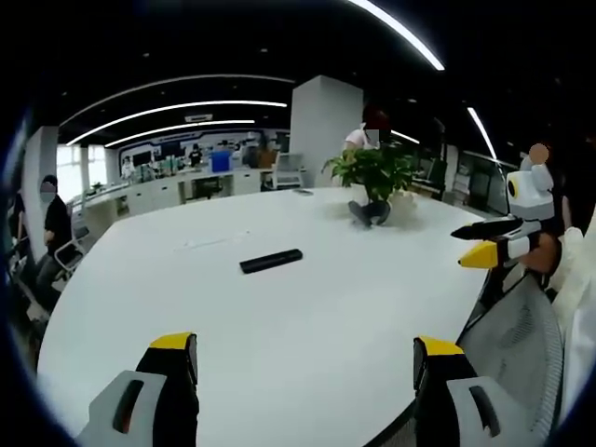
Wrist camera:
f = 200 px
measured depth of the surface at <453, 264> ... 45 cm.
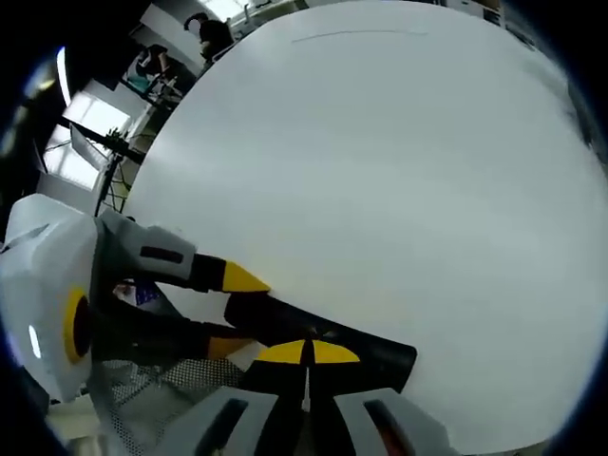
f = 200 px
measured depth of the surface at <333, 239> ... 15 cm.
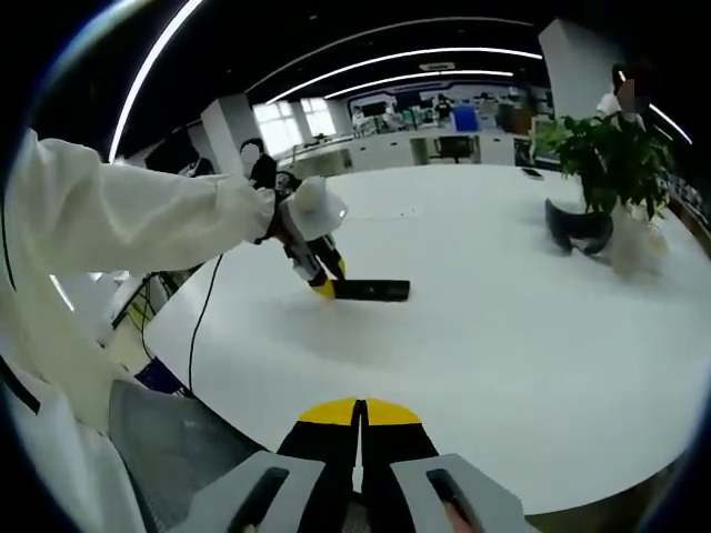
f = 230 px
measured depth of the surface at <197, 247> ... 24 cm.
